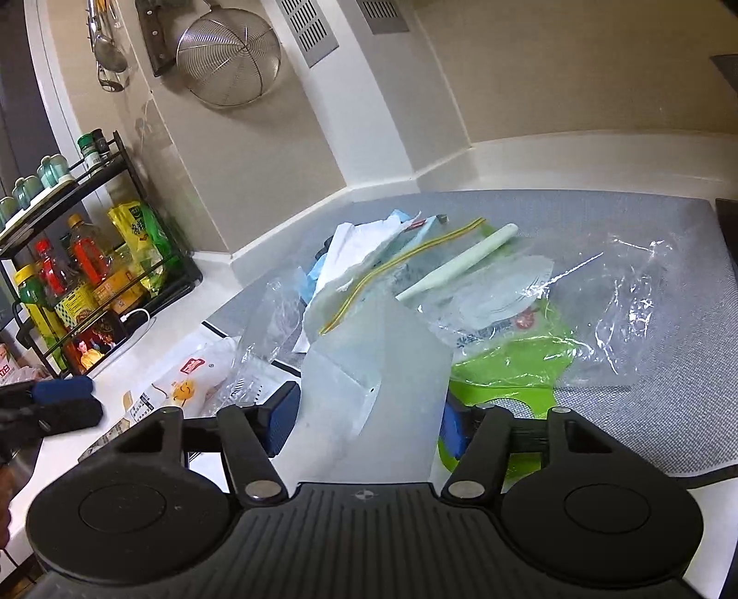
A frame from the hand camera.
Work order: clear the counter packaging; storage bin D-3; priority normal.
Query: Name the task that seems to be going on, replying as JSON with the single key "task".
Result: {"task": "picking up or clearing plastic bags and packaging from a kitchen counter"}
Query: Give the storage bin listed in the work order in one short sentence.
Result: The storage bin is D-3.
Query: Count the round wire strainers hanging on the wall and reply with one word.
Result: One
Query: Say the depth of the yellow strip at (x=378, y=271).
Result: That's 23.8 cm.
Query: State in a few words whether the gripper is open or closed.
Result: Open, with its fingers apart
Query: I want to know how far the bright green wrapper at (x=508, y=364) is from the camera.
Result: I'd estimate 16.3 cm.
